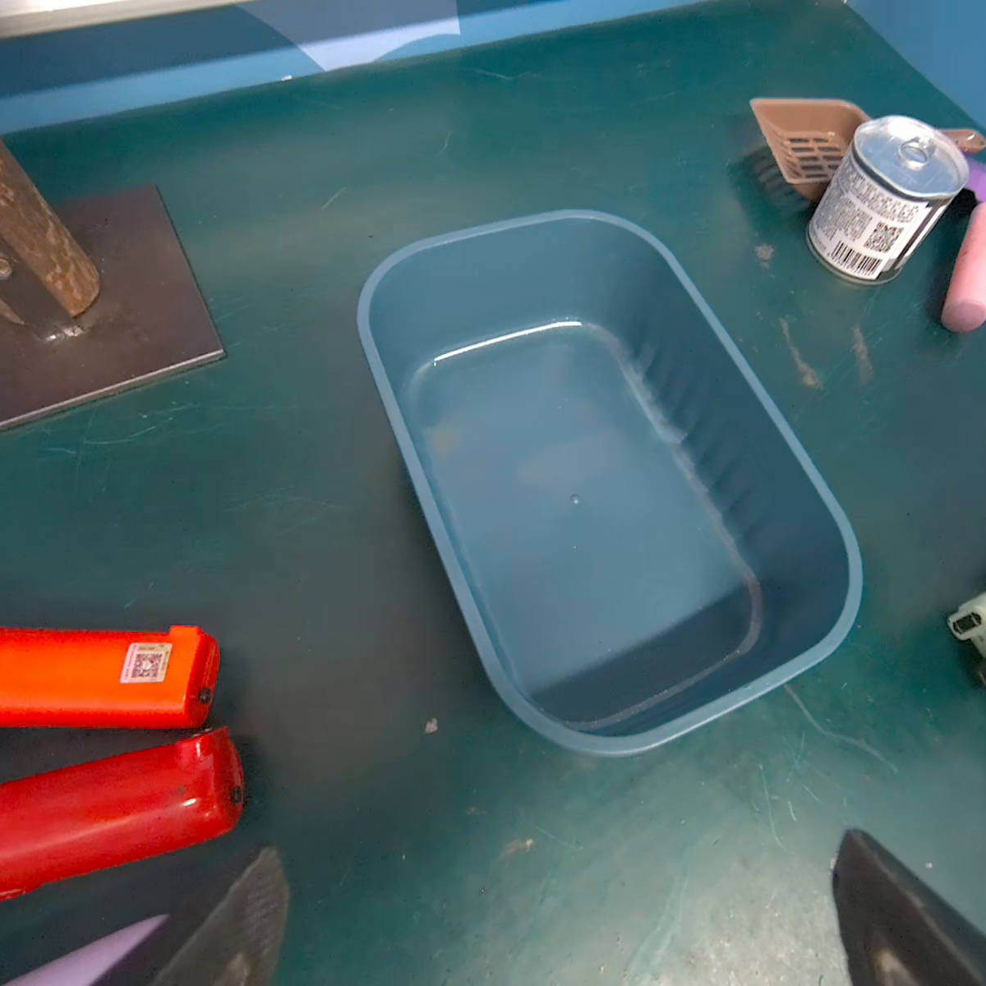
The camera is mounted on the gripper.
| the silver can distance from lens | 340mm |
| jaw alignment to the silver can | 215mm to the right / 113mm up |
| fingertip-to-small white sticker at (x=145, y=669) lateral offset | 155mm to the left |
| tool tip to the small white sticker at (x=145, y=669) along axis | 101mm |
